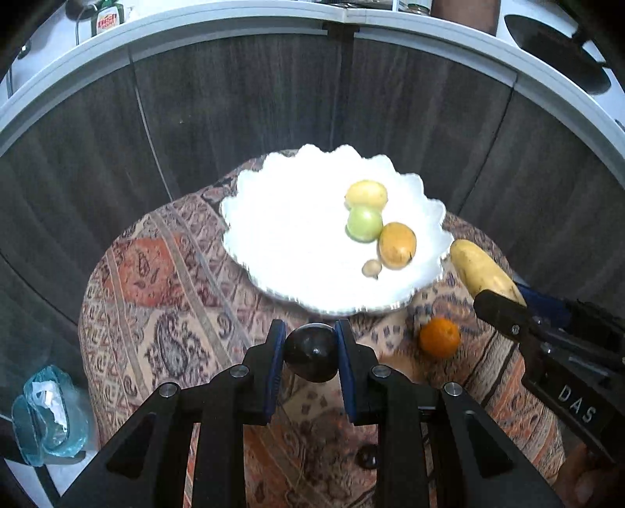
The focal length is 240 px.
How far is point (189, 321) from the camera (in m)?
0.246
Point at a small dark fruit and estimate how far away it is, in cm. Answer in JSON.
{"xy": [368, 456], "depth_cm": 15.7}
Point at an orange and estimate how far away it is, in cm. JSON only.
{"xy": [439, 337], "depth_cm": 21.4}
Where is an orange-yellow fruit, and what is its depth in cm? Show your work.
Position in the image: (397, 244)
Edge pixels: (377, 244), (416, 247)
Size in pixels = sqrt((416 - 377)**2 + (247 - 244)**2) = 39 px
Real size ~ 4.8 cm
Depth = focal length * real size / size in pixels = 240 * 4.8 / 39 = 29.5 cm
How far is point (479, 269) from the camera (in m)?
0.129
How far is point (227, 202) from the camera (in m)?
0.271
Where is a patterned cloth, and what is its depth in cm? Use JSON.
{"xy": [164, 273], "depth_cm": 28.1}
